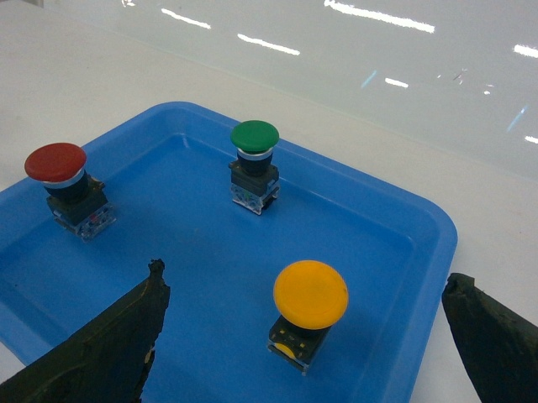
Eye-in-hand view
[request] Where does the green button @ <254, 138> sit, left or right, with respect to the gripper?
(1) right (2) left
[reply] 2
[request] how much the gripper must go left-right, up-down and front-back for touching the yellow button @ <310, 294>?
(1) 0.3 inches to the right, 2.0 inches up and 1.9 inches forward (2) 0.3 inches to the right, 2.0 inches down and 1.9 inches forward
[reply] 2
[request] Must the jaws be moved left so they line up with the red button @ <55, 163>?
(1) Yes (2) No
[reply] 1
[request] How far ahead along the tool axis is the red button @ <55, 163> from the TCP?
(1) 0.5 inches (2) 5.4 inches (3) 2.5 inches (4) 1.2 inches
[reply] 2
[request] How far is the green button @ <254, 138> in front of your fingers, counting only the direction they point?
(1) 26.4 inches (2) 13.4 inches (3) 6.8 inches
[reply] 3
